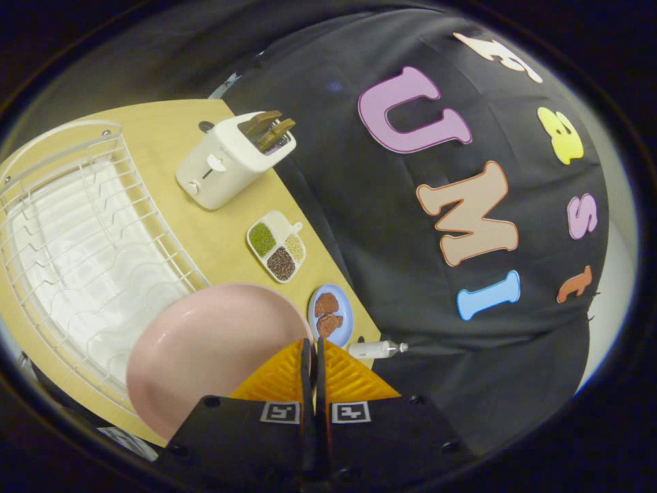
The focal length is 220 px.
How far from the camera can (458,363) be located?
76.0cm

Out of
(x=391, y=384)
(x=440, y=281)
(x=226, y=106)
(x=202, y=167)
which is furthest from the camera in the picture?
(x=391, y=384)

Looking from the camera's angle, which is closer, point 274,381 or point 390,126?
point 274,381

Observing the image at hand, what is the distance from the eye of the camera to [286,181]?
2.525 ft

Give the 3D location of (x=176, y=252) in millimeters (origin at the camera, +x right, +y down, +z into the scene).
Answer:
(-255, 9, 314)

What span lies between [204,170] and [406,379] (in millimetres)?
1164

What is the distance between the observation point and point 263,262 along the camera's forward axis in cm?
46.9

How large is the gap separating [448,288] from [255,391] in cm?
80.1

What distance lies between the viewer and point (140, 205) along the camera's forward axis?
271 millimetres

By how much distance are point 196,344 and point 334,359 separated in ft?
0.485

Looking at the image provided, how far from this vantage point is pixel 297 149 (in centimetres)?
69.0

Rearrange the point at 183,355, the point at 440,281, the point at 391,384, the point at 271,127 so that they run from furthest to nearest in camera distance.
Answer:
the point at 391,384, the point at 440,281, the point at 271,127, the point at 183,355

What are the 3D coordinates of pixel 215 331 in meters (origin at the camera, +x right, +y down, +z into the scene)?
(-0.107, 0.093, 0.180)

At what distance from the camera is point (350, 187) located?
2.297 ft

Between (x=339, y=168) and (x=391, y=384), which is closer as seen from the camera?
(x=339, y=168)

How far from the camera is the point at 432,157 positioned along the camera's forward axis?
55.4cm

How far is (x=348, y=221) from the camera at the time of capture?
0.764 metres

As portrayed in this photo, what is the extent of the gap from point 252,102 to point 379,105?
1.489 ft

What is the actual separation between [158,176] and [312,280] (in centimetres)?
47.7

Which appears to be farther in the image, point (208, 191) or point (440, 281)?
point (440, 281)

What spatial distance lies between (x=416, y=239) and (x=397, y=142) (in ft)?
1.161

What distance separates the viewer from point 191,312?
191mm

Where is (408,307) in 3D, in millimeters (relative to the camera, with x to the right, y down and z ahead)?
(319, 271, 809)
